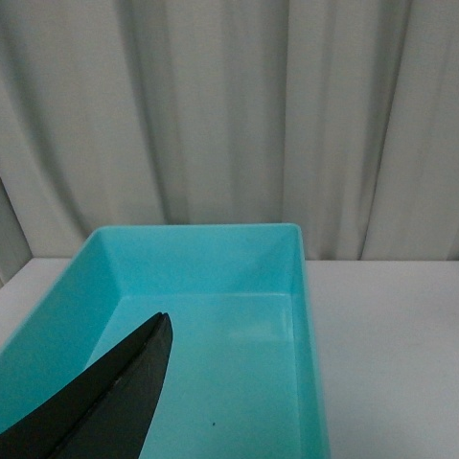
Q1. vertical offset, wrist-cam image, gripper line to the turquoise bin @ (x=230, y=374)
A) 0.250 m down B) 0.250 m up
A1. A

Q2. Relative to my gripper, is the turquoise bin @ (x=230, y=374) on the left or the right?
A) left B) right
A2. A

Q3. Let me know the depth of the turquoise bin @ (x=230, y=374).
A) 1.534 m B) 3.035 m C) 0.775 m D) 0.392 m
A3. D

